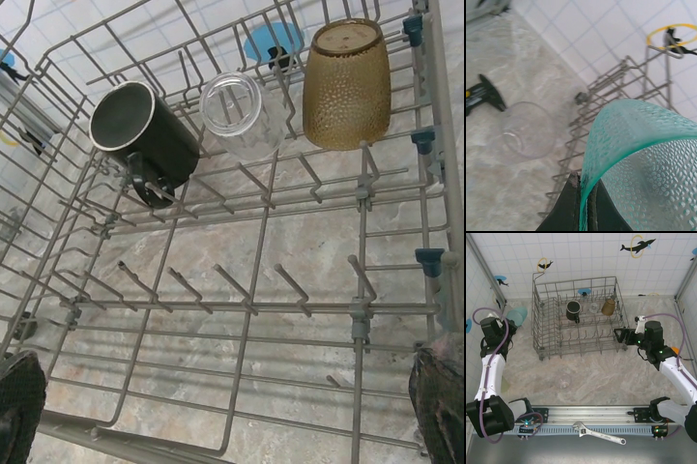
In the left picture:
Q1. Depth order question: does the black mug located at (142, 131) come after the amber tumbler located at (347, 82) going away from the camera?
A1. yep

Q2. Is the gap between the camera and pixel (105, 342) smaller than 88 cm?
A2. yep

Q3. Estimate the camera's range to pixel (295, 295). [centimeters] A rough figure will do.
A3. About 34 cm.

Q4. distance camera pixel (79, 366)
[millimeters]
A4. Around 410 mm.

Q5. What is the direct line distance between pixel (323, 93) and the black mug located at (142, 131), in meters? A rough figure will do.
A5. It's about 0.17 m.

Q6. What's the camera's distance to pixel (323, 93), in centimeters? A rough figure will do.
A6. Close to 29 cm.

